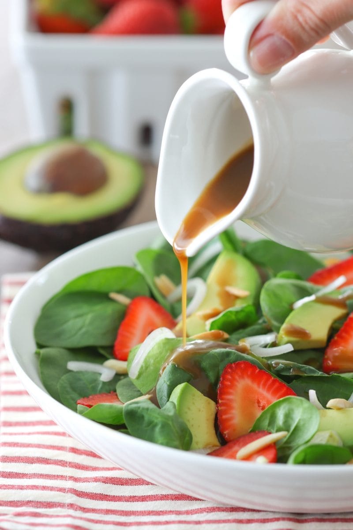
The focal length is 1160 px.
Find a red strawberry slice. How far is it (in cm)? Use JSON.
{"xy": [245, 397], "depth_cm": 42.5}
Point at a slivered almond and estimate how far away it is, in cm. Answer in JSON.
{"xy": [260, 444], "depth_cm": 40.4}
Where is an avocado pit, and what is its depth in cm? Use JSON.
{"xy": [66, 172], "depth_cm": 64.7}
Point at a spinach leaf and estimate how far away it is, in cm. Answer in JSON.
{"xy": [79, 320], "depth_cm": 49.2}
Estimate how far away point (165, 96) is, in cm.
74.2
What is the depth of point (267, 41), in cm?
38.0
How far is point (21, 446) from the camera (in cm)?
45.1
